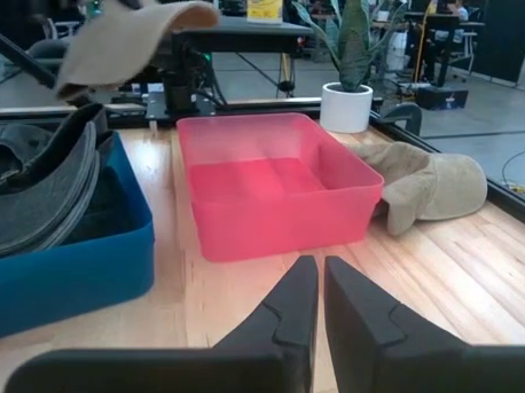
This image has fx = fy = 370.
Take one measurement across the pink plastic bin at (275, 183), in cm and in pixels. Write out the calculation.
Actual size ≈ 21.6 cm
Opposite edges: (190, 193), (365, 164)
Size in pixels = √((365 − 190)² + (193 − 164)²) = 177 px
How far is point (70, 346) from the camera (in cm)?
26.4
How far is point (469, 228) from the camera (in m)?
0.432
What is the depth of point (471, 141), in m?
3.035
